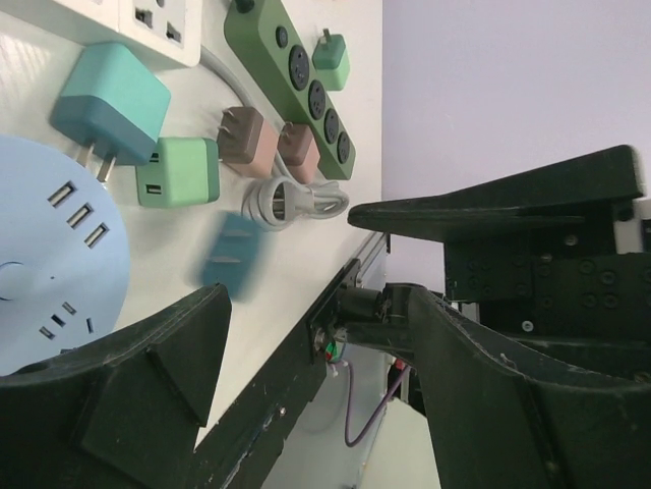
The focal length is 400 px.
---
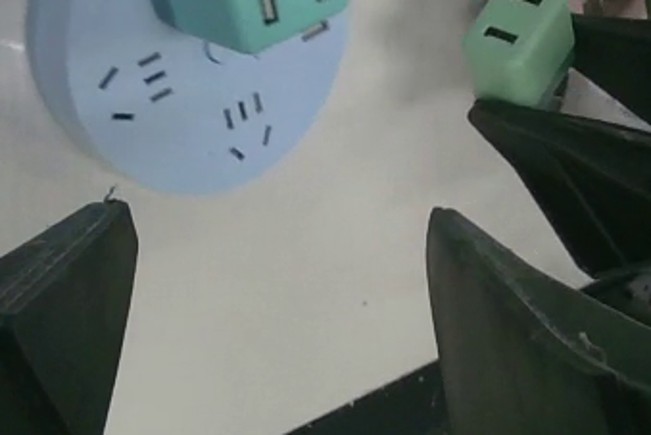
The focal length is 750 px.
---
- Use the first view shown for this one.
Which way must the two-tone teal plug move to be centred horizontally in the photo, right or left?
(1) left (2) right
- 2
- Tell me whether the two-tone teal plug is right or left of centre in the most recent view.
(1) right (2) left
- 1
